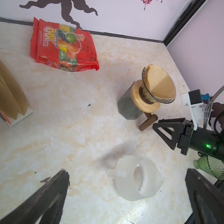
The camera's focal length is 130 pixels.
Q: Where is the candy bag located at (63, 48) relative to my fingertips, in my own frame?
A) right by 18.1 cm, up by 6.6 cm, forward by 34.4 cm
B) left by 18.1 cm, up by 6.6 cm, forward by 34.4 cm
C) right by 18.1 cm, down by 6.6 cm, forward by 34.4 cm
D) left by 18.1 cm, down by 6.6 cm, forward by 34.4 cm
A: B) left by 18.1 cm, up by 6.6 cm, forward by 34.4 cm
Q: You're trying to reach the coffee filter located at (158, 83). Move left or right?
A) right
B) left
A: A) right
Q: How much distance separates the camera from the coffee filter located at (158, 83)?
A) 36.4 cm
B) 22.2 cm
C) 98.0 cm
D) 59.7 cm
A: A) 36.4 cm
